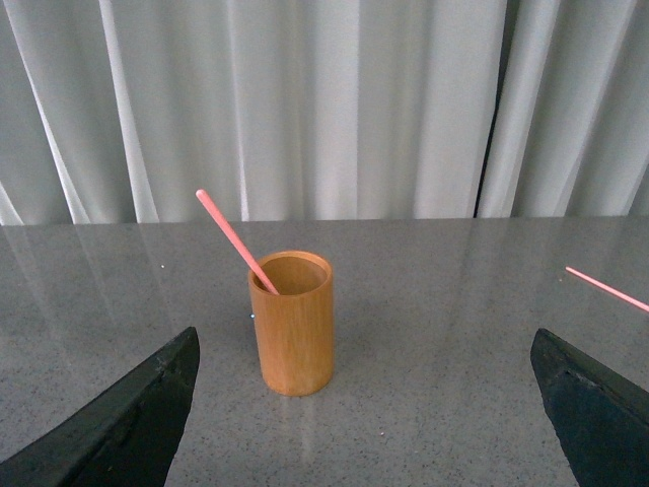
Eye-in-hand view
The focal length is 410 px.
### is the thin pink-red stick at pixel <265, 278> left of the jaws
yes

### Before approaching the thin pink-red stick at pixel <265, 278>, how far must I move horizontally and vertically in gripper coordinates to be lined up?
left by 65 millimeters and down by 145 millimeters

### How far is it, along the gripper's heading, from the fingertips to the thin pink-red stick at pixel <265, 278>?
239 millimeters

